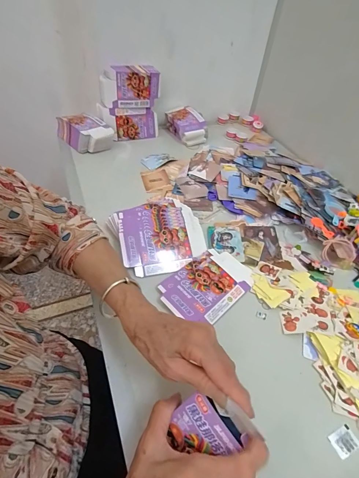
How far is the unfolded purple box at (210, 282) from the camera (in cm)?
45.4
